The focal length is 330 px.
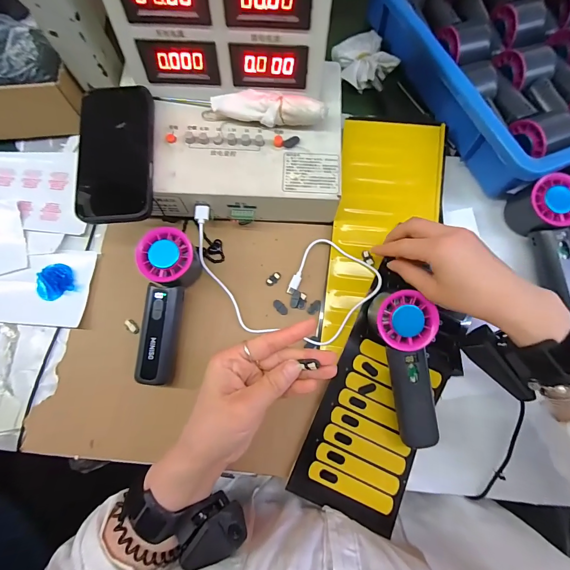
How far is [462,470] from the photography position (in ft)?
1.126

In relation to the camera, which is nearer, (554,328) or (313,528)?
(554,328)

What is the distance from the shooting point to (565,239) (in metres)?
0.355

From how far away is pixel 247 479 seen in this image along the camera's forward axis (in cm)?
40.1

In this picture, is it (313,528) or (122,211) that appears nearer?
(313,528)

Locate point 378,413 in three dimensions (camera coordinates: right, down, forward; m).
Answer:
(0.100, 0.137, 0.348)

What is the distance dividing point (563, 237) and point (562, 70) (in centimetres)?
38.8

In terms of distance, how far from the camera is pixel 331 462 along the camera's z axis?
1.104ft

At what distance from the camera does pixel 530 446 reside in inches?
13.48

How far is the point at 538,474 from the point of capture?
334mm

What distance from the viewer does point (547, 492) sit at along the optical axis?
0.323 meters

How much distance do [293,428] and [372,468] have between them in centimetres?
9.3

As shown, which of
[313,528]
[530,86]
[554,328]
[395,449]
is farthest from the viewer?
[530,86]

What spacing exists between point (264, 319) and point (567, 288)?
33.0 centimetres

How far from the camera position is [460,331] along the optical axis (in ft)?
1.167

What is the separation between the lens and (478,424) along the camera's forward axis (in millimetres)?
338

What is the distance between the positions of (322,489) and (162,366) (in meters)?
0.204

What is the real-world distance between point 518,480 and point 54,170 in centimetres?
64.5

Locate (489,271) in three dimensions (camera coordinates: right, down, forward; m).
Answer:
(0.165, -0.011, 0.263)

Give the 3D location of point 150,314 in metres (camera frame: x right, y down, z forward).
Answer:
(-0.138, 0.030, 0.334)

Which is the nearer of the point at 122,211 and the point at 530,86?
the point at 122,211

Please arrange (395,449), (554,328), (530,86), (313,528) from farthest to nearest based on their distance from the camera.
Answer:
(530,86)
(395,449)
(313,528)
(554,328)

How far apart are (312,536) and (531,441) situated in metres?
0.250
